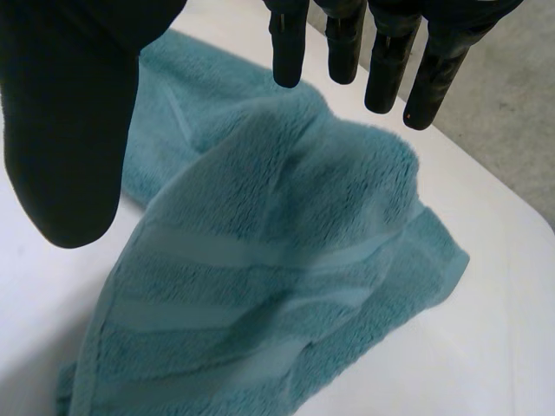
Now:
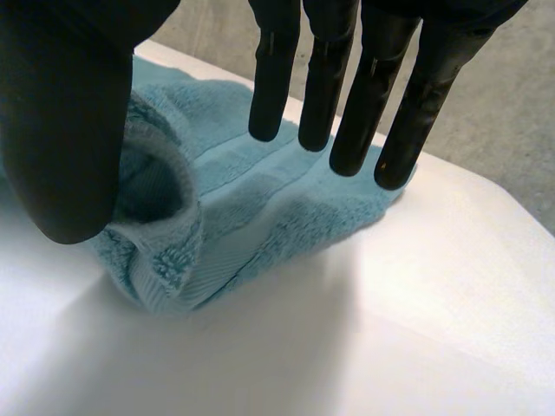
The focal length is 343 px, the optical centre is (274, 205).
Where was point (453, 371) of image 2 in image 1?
[411, 334]
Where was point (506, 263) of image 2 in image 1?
[498, 291]
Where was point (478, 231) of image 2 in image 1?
[491, 261]
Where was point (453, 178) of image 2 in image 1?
[503, 208]
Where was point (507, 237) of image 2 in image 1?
[517, 273]
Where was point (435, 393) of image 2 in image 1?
[395, 340]
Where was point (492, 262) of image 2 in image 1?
[487, 286]
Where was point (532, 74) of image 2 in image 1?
out of view
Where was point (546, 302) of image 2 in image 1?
[511, 326]
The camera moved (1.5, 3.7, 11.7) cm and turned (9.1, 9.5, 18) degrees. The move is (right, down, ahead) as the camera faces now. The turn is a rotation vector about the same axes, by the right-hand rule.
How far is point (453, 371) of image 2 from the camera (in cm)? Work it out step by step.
In image 1: (411, 334)
Lens distortion: small
Corrected for the turn = (411, 334) rotated by (-9.1, -9.5, -18) degrees = (397, 348)
Parallax in x = 397 − 453 = -56 px
Pixels from centre = 397 − 274 = 123 px
Depth = (focal length × move right − pixels from centre × move ahead) ÷ parallax = (343 × 1.5 − 123 × 11.7) ÷ (-56) = (514.5 − 1439.1) ÷ (-56) = -924.6 ÷ (-56) = 16.5 cm
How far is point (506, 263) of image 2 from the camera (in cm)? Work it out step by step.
In image 1: (498, 291)
Lens distortion: small
Corrected for the turn = (498, 291) rotated by (-9.1, -9.5, -18) degrees = (453, 277)
Parallax in x = 453 − 506 = -53 px
Pixels from centre = 453 − 274 = 179 px
Depth = (focal length × move right − pixels from centre × move ahead) ÷ parallax = (343 × 1.5 − 179 × 11.7) ÷ (-53) = (514.5 − 2094.3) ÷ (-53) = -1579.8 ÷ (-53) = 29.8 cm
